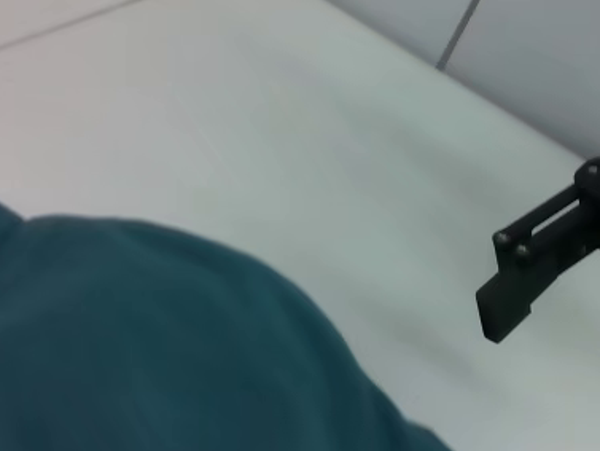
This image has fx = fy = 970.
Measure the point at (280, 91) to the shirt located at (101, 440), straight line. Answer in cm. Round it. About 34 cm.
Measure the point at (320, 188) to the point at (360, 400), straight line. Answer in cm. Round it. About 18 cm.
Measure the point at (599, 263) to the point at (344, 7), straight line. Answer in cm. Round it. About 31 cm.
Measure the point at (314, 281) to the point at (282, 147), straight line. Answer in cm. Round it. About 12 cm.
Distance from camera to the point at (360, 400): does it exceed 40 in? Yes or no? No
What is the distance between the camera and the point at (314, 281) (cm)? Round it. The camera is 50 cm from the point at (314, 281).
